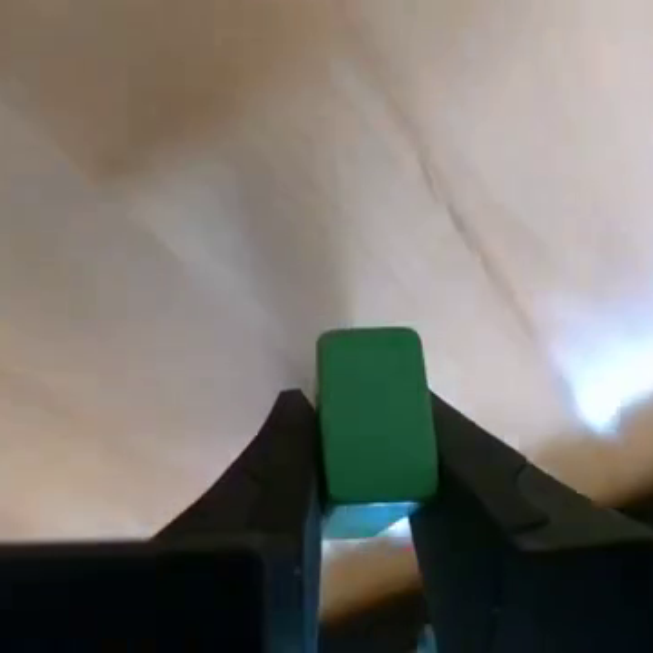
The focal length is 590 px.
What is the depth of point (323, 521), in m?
0.08
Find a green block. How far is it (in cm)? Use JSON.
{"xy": [380, 447], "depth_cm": 7.6}
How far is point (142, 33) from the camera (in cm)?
8.0
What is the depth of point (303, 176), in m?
0.10
